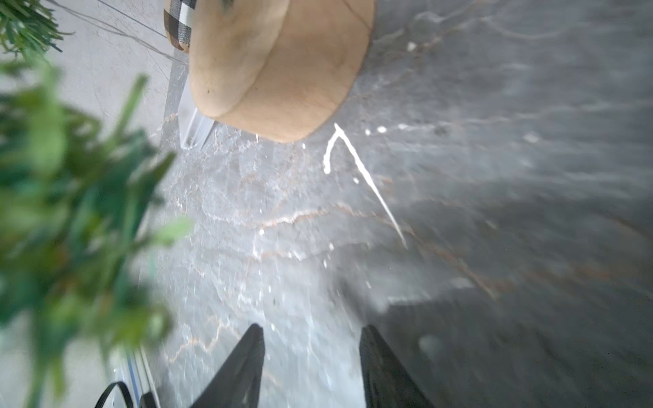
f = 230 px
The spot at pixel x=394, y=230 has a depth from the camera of 10 centimetres.
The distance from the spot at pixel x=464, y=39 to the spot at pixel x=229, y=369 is 13 centimetres.
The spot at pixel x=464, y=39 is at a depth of 9 centimetres.
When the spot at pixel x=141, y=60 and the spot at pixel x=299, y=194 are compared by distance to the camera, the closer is the spot at pixel x=299, y=194.
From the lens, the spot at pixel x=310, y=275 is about 13 centimetres away.
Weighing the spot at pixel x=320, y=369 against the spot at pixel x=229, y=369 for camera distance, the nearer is the spot at pixel x=229, y=369.
